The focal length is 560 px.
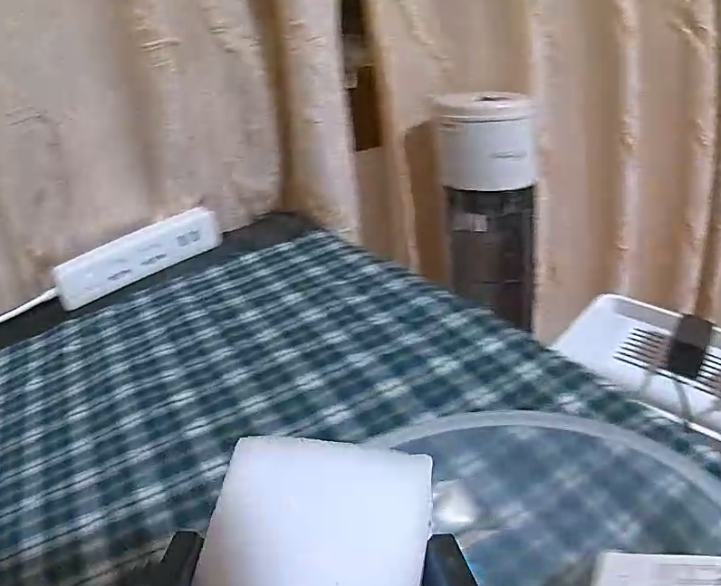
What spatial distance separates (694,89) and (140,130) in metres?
0.87

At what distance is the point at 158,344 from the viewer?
1.403 ft

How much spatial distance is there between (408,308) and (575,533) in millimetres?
227

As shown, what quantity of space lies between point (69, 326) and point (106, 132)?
0.20 m

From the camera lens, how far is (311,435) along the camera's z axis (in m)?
0.30

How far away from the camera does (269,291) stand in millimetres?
482

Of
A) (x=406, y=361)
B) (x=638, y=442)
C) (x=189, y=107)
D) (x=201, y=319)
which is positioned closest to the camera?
(x=638, y=442)

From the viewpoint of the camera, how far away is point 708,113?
2.680 feet

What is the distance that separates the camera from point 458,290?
703mm

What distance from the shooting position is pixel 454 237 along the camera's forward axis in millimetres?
677

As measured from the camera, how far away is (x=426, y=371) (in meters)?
0.34

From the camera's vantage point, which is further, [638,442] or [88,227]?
[88,227]

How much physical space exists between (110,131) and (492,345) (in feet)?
1.42

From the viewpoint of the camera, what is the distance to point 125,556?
23.5 centimetres

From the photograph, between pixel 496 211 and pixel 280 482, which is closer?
pixel 280 482

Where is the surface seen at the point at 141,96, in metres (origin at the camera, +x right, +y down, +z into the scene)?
(-0.215, -0.210, 0.517)

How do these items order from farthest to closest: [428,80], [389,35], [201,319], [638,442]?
[428,80]
[389,35]
[201,319]
[638,442]

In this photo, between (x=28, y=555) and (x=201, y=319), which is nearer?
(x=28, y=555)

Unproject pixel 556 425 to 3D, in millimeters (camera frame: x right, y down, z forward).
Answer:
(90, 57, 238)

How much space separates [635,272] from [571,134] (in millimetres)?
277

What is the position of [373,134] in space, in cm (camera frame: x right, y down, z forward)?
(1.8, -19.3, 65.9)

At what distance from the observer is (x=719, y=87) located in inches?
34.67

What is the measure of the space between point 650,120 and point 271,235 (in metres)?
0.64
